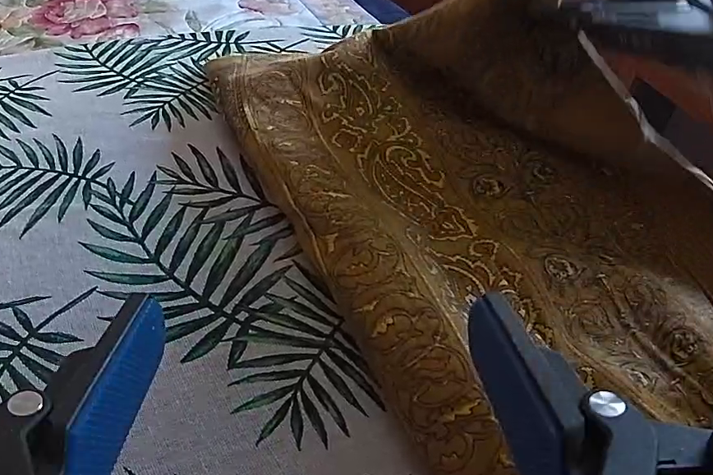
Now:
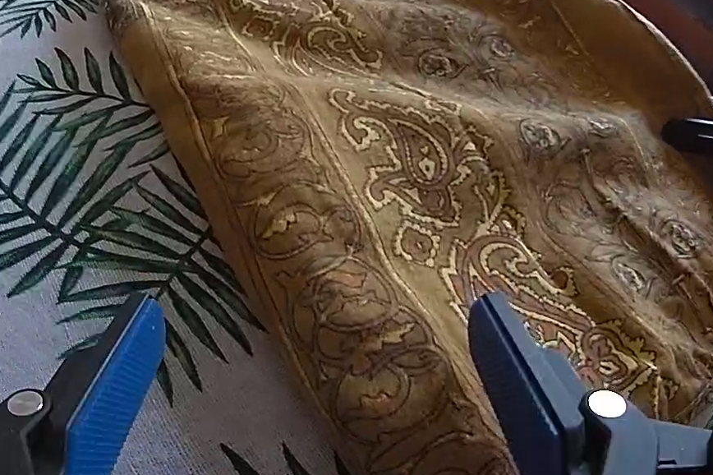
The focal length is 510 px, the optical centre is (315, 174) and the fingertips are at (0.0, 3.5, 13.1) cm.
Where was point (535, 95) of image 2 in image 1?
[565, 215]
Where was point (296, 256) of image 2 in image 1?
[395, 351]
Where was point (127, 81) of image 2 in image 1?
[260, 184]
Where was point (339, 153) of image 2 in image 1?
[422, 269]
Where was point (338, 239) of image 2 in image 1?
[427, 333]
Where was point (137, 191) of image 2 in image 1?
[285, 281]
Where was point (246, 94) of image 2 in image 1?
[350, 216]
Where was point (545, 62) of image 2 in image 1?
[577, 185]
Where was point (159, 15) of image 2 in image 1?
[263, 124]
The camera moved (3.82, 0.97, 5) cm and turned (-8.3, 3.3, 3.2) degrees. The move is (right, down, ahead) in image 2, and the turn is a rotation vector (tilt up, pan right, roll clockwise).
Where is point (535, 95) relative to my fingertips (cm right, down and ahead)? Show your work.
Match in image 1: (565, 215)
Lens distortion: too large to triangulate
Depth by eye: about 22.5 cm
Right of the camera: about 10.5 cm
Down from the camera: about -3.7 cm
From the fingertips = (right, down, depth) - fingertips = (10.5, -3.7, 22.5) - (0.0, 3.5, 13.1) = (10.5, -7.2, 9.4) cm
Between the fingers? no
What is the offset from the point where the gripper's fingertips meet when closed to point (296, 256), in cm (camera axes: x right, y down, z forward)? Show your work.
Match in image 1: (395, 351)
Lens distortion: too large to triangulate
Depth by eye: about 14.1 cm
Right of the camera = (x - centre x) * depth / focal length = (296 - 315) * 14.1 / 510 = -0.5 cm
Down from the camera = (y - centre y) * depth / focal length = (256 - 174) * 14.1 / 510 = 2.3 cm
From the fingertips = (right, down, depth) - fingertips = (-0.5, 2.3, 14.1) - (0.0, 3.5, 13.1) = (-0.5, -1.2, 1.0) cm
Between the fingers? maybe
